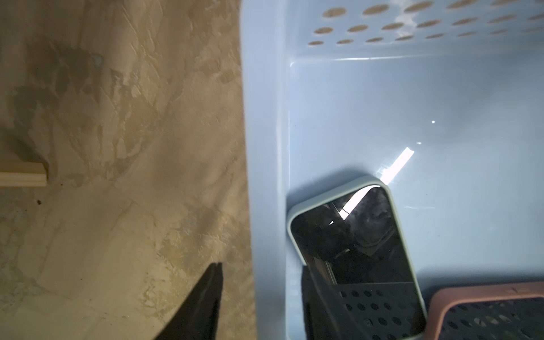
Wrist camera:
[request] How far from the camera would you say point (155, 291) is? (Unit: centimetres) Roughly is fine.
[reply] 17
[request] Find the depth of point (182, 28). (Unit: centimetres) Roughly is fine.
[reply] 12
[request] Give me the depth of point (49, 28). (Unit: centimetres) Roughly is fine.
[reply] 12
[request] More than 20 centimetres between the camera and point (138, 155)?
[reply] No.
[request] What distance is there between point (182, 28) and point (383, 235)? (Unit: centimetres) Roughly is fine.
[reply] 19
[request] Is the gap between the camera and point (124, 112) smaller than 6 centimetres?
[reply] No.
